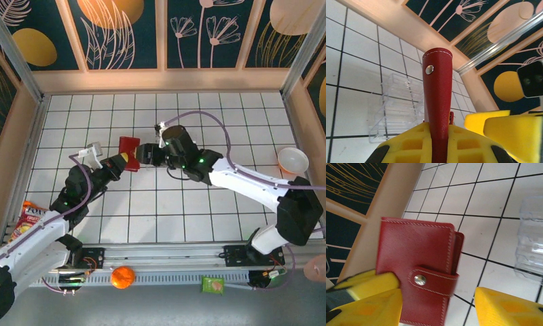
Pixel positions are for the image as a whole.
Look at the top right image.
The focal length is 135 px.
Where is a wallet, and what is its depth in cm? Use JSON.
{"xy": [437, 102], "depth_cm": 7.9}
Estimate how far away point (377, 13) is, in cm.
49.2
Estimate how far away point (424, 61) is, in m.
0.10
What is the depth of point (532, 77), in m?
0.16
